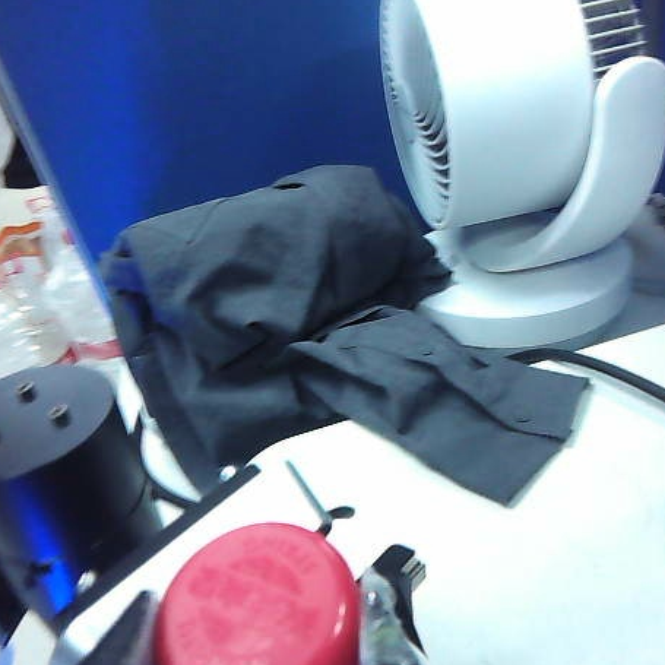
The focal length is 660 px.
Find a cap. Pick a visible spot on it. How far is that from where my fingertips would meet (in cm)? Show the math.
Where the fingertips would meet: pixel (259, 601), depth ≈ 9.6 cm
Cap: pixel (259, 608), depth ≈ 9.1 cm
Forward = object depth − fingertip depth = 9.1 − 9.6 = -0.5 cm
Right of the fingertips ≈ 0.0 cm
Down from the fingertips ≈ -0.1 cm
Straight-line distance = √(forward² + right² + down²) = √((-0.5)² + 0.0² + (-0.1)²) = 0.5 cm
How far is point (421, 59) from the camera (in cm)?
48.0
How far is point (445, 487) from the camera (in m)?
0.401
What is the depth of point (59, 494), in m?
0.210
